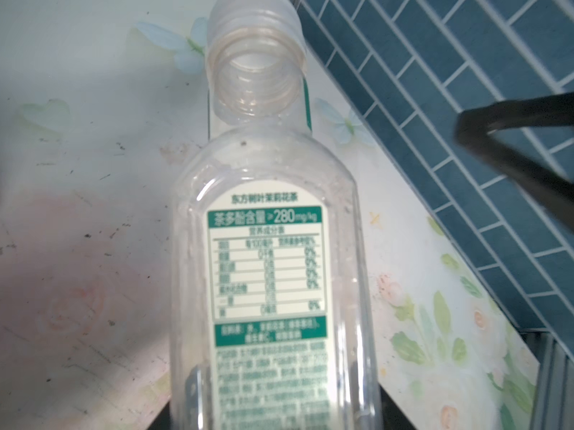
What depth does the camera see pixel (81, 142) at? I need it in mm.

211

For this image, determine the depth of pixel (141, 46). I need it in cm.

28.7

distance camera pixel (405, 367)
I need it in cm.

26.1

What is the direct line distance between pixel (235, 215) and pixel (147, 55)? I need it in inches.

12.5

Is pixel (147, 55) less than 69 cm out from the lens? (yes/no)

yes

